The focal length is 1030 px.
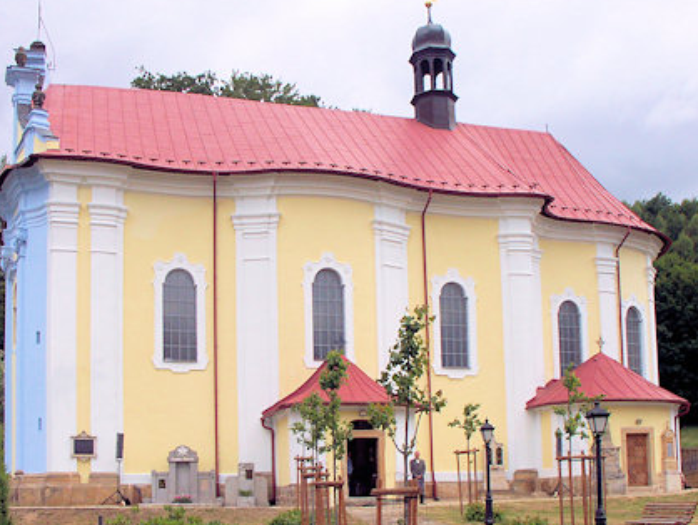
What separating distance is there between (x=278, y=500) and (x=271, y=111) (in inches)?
476

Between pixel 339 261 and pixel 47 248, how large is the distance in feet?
25.3

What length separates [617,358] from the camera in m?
33.6

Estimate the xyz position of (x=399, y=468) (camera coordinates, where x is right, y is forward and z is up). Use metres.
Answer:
(1.35, 27.42, -5.46)

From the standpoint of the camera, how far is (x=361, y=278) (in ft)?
93.1

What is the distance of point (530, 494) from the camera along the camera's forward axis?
29498 mm

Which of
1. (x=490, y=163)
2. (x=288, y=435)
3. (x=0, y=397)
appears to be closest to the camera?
(x=288, y=435)

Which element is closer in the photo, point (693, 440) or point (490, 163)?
point (490, 163)

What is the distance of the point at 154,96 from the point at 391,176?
749 cm

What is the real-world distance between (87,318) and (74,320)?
0.34 m

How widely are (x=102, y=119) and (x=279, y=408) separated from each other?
9.46 metres

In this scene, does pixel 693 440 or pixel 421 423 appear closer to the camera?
pixel 421 423

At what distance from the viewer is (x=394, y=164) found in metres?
30.5

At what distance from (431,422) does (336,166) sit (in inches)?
296

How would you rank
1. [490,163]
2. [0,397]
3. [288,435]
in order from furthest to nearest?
[0,397] → [490,163] → [288,435]

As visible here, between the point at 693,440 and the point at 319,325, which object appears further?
the point at 693,440

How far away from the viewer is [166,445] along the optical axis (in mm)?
26061

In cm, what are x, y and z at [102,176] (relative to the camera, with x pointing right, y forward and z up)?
(-633, 2636, 221)

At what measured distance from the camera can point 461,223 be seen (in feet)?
102

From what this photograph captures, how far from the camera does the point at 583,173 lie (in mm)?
36256

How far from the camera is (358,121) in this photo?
107 ft

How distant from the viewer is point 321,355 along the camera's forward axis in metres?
27.7

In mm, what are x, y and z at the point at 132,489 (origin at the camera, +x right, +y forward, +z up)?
(-5312, 25250, -5557)
